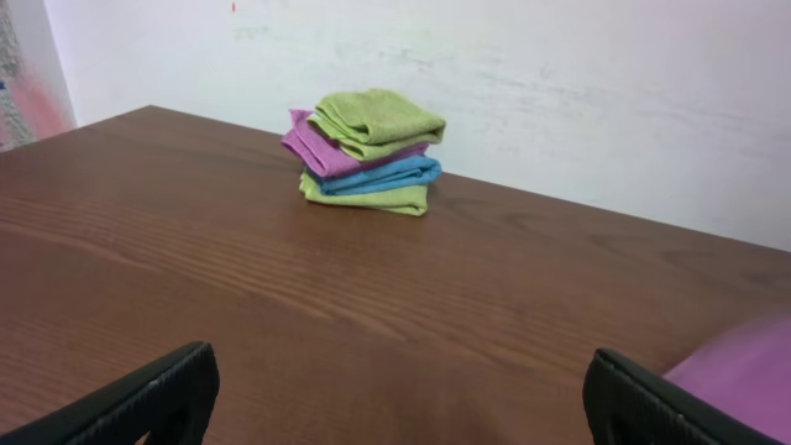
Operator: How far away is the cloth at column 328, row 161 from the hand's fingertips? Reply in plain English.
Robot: Around 370 mm to the cloth at column 328, row 161.
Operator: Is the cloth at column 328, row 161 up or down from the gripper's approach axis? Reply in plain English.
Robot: You'd move down.
